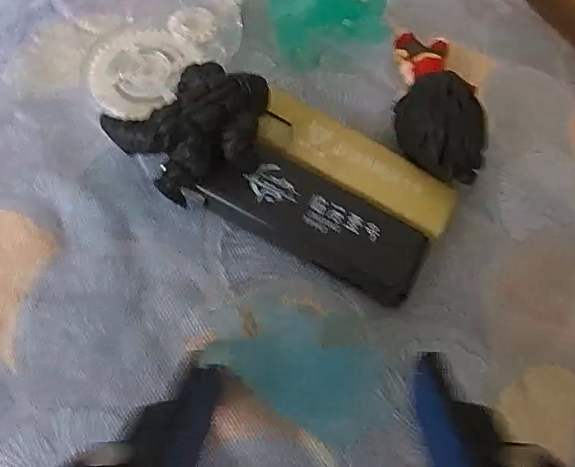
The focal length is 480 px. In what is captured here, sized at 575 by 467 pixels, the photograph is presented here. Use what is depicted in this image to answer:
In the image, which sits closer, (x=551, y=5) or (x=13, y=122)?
(x=13, y=122)

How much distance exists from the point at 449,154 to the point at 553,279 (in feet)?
0.21

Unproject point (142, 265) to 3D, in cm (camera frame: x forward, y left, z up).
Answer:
(13.3, 4.1, -0.9)

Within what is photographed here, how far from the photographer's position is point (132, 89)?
0.470 feet

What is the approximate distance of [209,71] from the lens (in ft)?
0.42

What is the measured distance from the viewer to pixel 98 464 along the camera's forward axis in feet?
0.23

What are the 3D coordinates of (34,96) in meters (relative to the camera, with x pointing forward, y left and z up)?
(0.148, 0.089, 0.048)

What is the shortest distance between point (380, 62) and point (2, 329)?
0.16 meters

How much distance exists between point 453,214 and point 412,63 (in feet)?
0.19

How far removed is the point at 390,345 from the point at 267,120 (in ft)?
0.26

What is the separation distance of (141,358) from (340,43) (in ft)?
0.45

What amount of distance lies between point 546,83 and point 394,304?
147 millimetres

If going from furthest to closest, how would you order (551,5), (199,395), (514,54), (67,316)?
(514,54) > (551,5) > (67,316) > (199,395)

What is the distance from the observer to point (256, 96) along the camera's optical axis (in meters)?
0.13

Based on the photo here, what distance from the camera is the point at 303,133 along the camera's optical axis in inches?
5.87

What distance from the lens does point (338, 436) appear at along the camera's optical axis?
12.4 centimetres

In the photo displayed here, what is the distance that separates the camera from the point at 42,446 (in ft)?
0.35

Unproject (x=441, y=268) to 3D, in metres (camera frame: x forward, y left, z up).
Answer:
(0.151, -0.050, -0.011)

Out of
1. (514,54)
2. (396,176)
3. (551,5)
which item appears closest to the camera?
(396,176)

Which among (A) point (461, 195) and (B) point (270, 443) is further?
(A) point (461, 195)

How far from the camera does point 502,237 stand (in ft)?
0.53

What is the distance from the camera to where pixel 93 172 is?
142 mm

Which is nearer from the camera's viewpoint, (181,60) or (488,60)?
(181,60)
